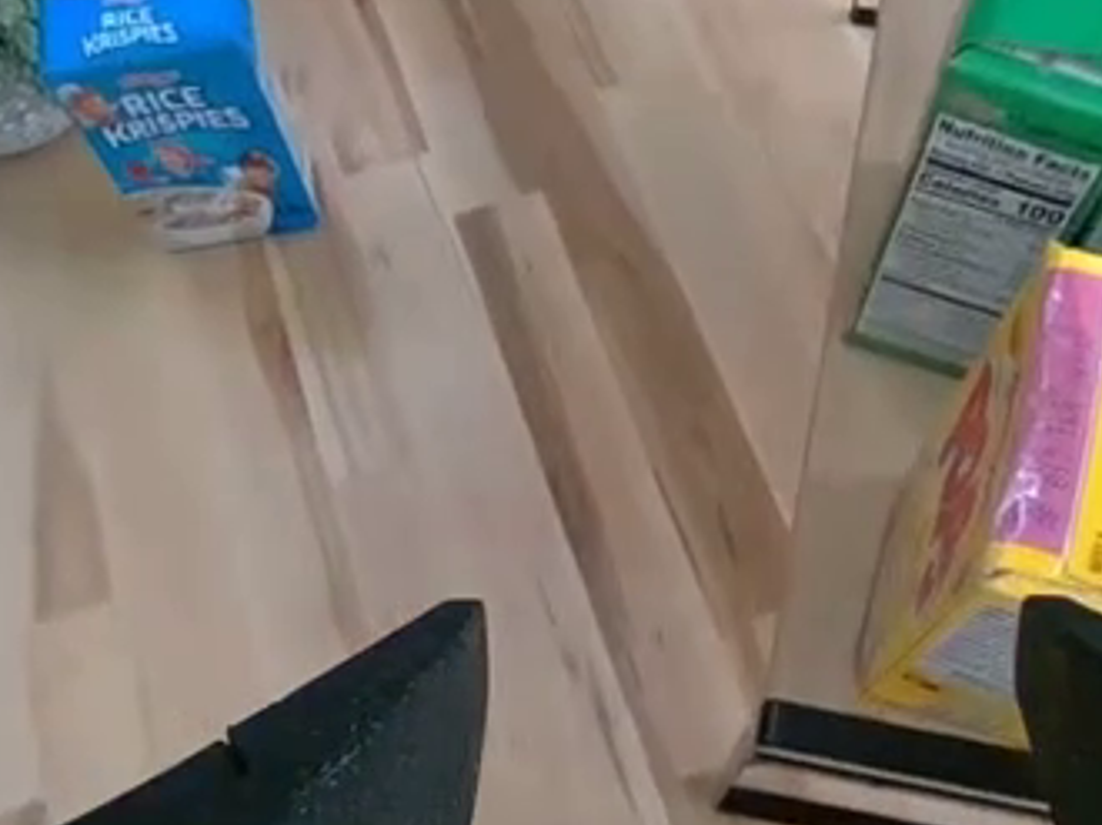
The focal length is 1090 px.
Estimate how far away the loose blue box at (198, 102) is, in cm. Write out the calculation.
True size ≈ 7.8 cm
Edge pixels: (88, 140), (265, 80)
Size in the image = √((265 - 88)² + (140 - 80)²) = 187 px
Distance from the camera = focal length · true size / size in the image = 1090 · 7.8 / 187 = 45.5 cm
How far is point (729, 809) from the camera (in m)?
0.414
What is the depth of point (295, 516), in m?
0.461
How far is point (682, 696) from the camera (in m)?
0.434
